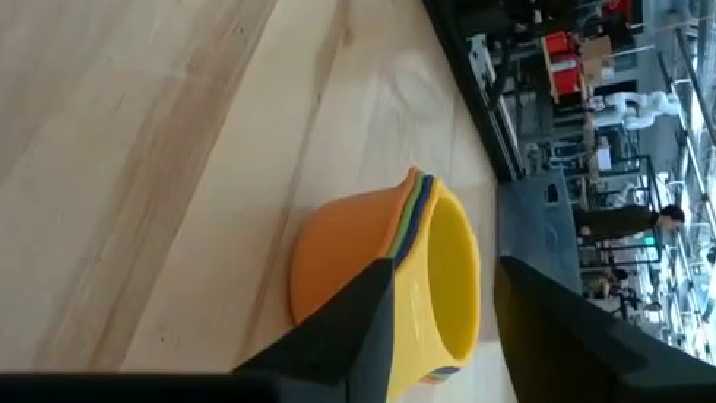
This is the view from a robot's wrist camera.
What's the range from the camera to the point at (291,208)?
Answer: Approximately 20.7 centimetres.
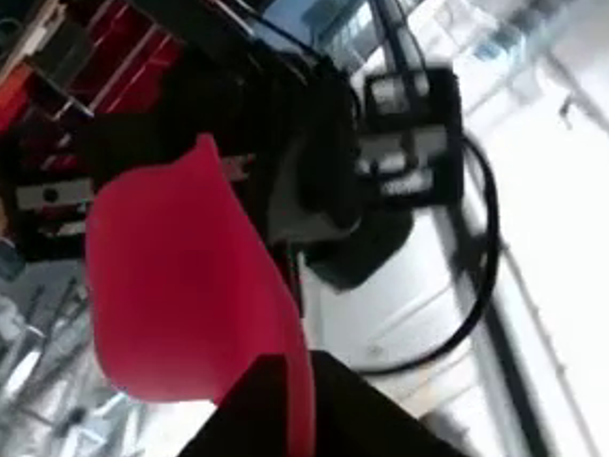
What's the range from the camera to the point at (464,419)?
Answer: Approximately 309.5 centimetres.
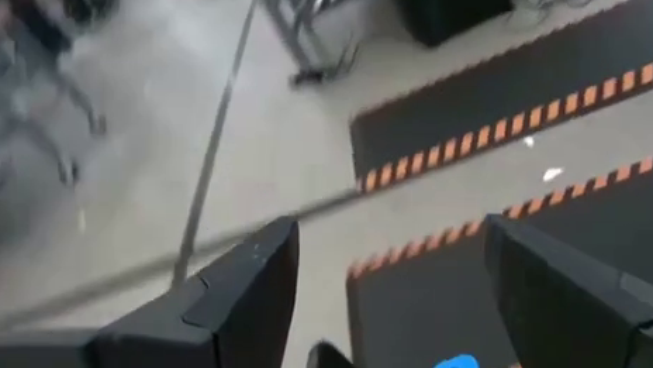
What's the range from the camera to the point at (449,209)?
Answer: Approximately 146.3 centimetres.
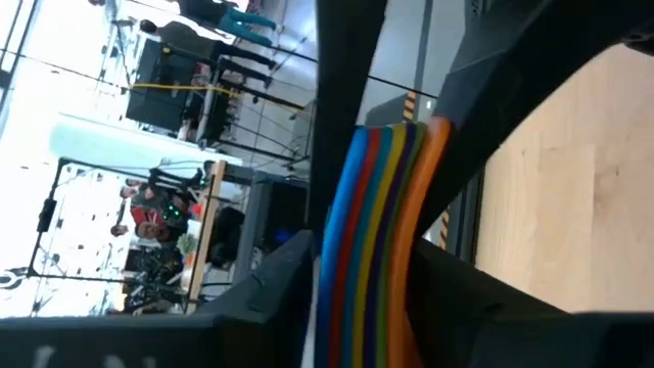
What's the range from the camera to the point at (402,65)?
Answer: Approximately 204.0 centimetres.
